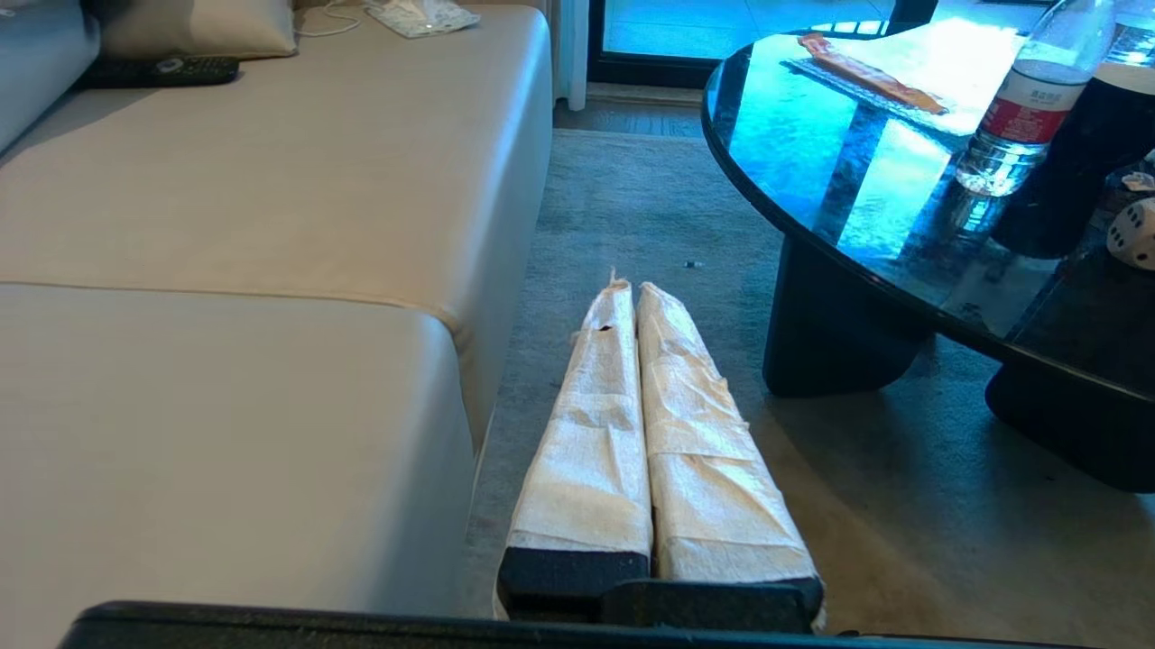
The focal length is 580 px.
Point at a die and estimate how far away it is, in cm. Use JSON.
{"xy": [1132, 228], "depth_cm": 51.6}
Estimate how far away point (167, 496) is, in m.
0.340
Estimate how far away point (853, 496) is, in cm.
83.6
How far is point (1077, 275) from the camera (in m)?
0.521
